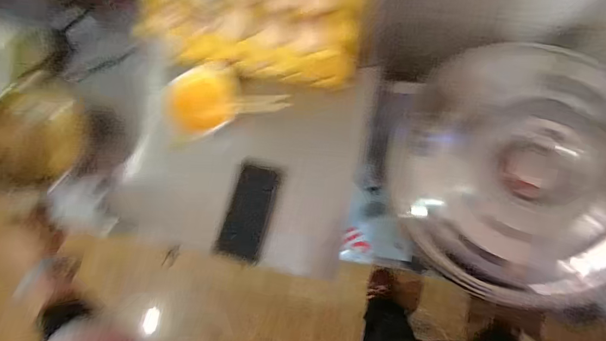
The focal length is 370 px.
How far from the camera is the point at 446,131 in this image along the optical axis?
571 mm

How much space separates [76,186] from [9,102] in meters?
0.19

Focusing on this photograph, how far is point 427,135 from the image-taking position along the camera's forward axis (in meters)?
0.58

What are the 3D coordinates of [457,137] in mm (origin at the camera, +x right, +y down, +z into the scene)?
(238, -51, 563)

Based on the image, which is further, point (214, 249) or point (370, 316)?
point (370, 316)

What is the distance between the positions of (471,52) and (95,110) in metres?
0.71

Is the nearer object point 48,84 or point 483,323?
point 48,84

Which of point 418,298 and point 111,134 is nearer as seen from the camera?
point 111,134

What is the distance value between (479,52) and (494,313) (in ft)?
2.79

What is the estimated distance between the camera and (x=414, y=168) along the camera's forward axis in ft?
1.96

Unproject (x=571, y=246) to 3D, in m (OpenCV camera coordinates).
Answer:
(0.490, 0.138, 0.667)

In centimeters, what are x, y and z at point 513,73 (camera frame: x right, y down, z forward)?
(40.0, -18.3, 69.4)

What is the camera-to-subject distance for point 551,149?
0.56 m

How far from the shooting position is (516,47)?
0.69m

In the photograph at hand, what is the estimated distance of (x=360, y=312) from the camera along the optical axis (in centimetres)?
125.0

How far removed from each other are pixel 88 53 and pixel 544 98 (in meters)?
0.86

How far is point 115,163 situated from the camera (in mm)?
667

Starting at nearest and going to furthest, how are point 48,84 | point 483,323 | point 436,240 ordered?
point 436,240
point 48,84
point 483,323

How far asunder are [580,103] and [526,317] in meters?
0.81

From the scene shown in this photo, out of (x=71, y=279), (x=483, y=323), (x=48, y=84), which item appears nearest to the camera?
(x=71, y=279)

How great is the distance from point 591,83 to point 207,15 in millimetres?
616

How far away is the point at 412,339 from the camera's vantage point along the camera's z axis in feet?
3.92

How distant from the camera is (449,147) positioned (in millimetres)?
570
